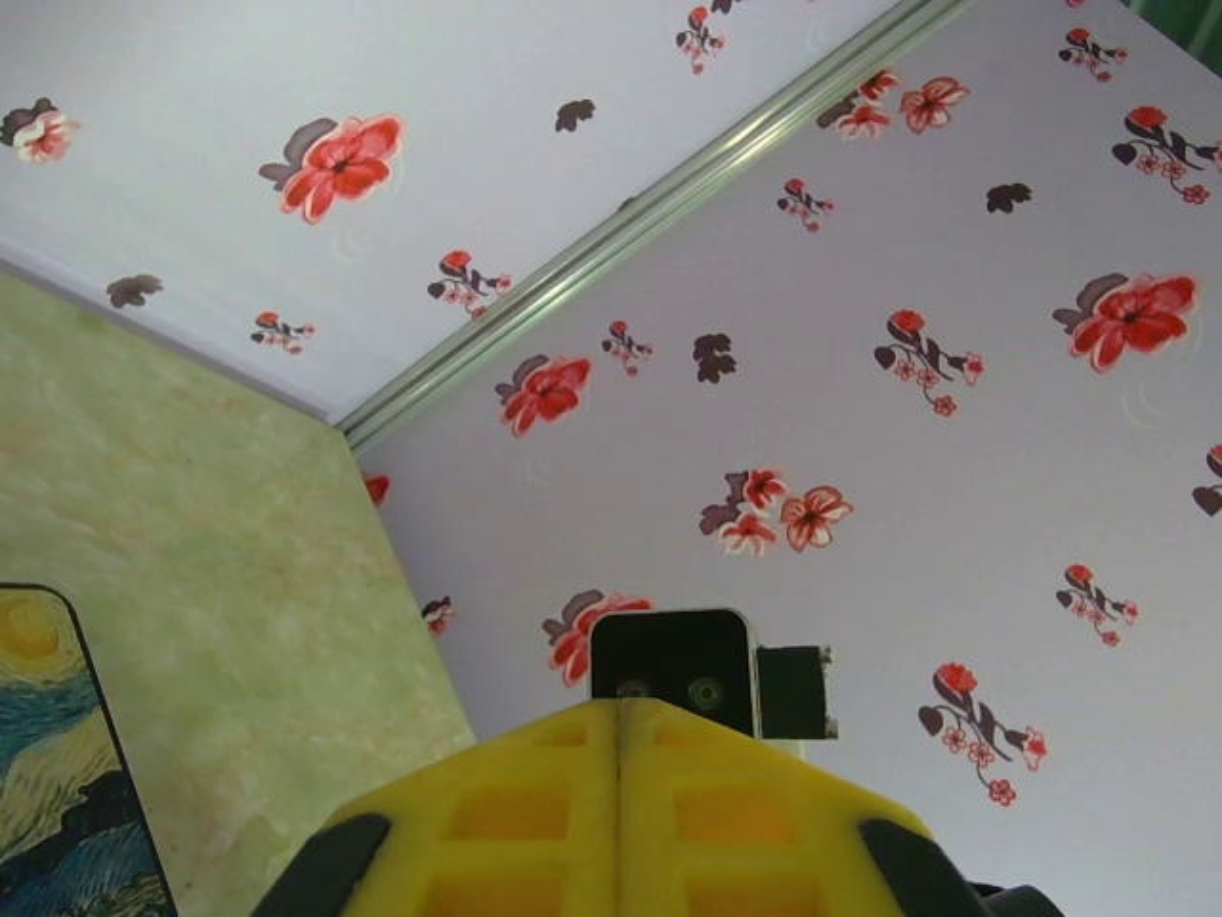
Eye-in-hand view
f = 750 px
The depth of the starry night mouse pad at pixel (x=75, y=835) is 10.0 inches.
